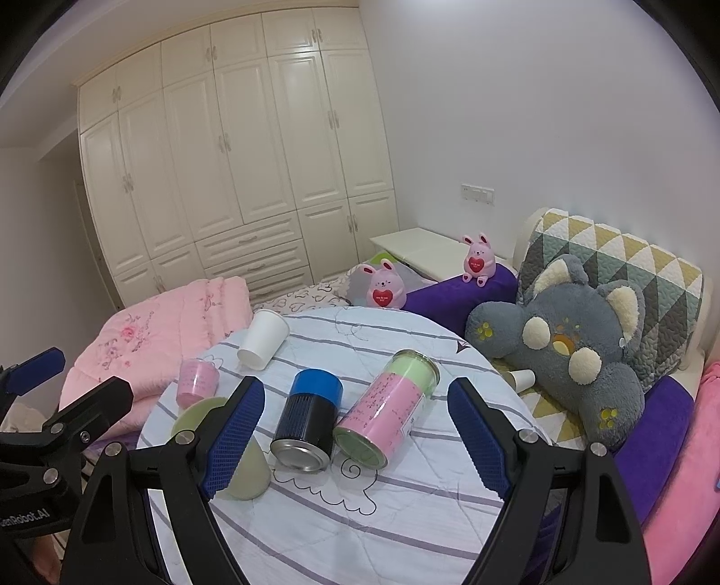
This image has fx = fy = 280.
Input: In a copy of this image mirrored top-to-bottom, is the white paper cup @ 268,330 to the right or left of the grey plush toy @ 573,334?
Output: Left.
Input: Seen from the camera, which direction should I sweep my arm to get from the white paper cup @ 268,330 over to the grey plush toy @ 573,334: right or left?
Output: Right.
